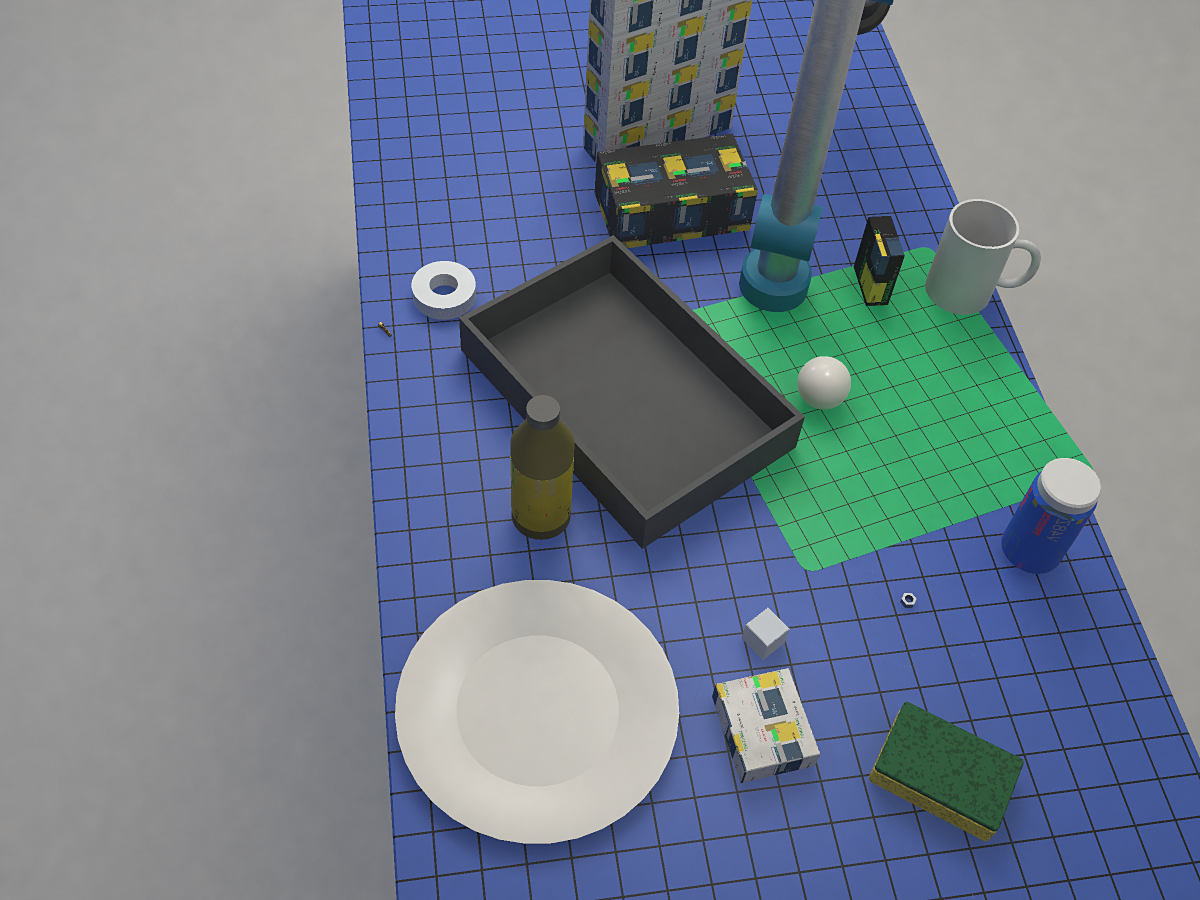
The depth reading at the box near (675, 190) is 5 ft.
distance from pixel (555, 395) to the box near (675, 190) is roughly 1 ft
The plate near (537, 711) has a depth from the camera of 4 ft.
